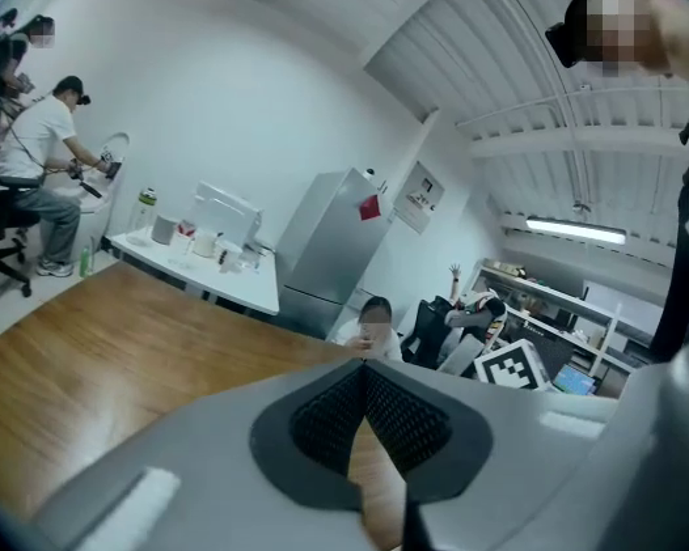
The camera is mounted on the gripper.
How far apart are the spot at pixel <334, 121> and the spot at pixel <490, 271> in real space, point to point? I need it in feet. Roughly 9.3ft
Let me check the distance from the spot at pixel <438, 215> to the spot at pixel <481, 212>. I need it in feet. Roughly 3.6ft
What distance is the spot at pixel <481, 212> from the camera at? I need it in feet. Roughly 7.9ft
